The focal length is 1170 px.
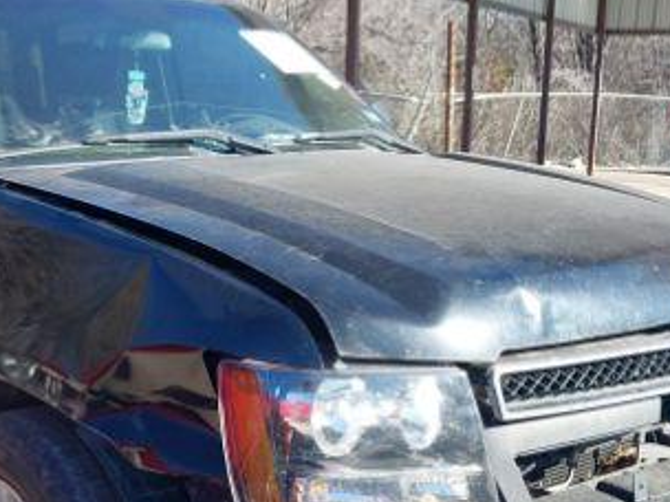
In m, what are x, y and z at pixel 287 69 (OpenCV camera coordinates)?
(-0.16, -0.60, 3.95)

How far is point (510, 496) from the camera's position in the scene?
6.95ft

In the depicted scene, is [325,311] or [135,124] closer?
[325,311]

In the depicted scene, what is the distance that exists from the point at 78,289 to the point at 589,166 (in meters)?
18.8

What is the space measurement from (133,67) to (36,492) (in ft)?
5.09

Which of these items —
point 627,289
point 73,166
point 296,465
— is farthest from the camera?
point 73,166

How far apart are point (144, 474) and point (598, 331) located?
3.00 feet

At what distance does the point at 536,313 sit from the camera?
2232mm

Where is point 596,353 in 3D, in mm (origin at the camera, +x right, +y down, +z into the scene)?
(495, 198, 2296)

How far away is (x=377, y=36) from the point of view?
91.1 ft

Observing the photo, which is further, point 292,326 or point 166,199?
point 166,199

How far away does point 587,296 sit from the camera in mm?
2336

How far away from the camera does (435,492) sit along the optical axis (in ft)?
6.72

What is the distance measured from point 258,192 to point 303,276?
1.76 feet

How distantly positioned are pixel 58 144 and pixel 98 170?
310 millimetres

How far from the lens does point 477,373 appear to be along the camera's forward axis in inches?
84.5

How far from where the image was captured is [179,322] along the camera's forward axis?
2.12 m

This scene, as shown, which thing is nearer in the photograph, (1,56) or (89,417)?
(89,417)

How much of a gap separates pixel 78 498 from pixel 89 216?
1.98 ft

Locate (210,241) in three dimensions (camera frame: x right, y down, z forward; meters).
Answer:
(-0.24, -0.02, 2.25)

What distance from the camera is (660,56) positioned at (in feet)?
115

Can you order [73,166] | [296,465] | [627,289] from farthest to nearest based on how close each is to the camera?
[73,166] > [627,289] > [296,465]

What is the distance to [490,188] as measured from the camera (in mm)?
3068
